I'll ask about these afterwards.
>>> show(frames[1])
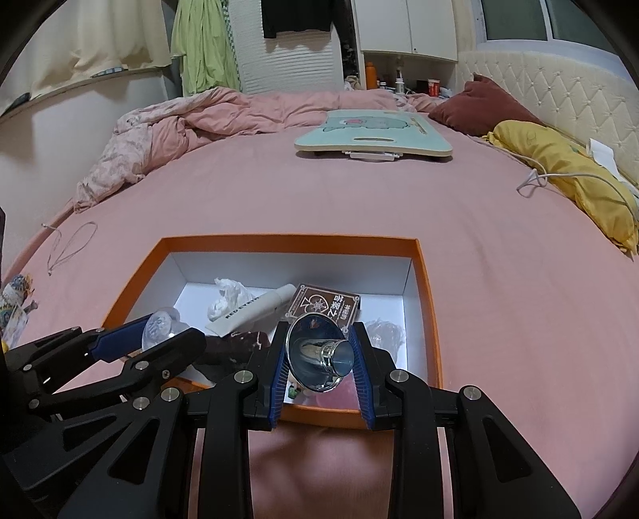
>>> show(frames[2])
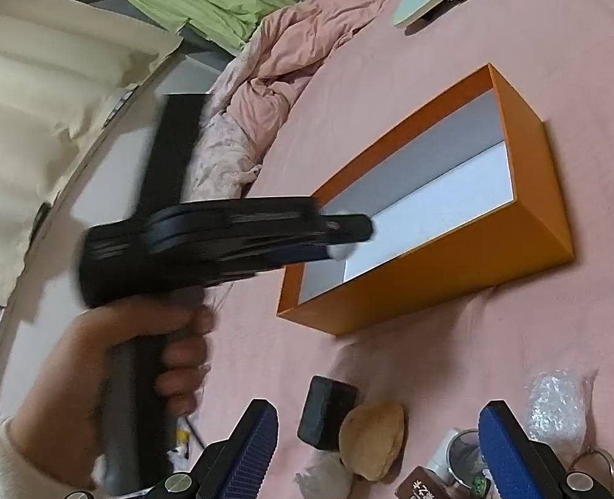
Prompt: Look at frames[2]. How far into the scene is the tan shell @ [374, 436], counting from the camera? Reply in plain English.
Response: The tan shell @ [374, 436] sits 216 millimeters from the camera.

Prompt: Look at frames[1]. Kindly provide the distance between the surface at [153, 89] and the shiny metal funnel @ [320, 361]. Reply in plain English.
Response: Taking depth into account, the surface at [153, 89] and the shiny metal funnel @ [320, 361] are 1824 millimeters apart.

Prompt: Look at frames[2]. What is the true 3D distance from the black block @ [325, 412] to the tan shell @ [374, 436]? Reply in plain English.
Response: The tan shell @ [374, 436] lies at a distance from the black block @ [325, 412] of about 66 millimeters.

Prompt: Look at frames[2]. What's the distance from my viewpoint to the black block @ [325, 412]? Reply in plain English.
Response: The z-distance from the camera to the black block @ [325, 412] is 275 millimeters.

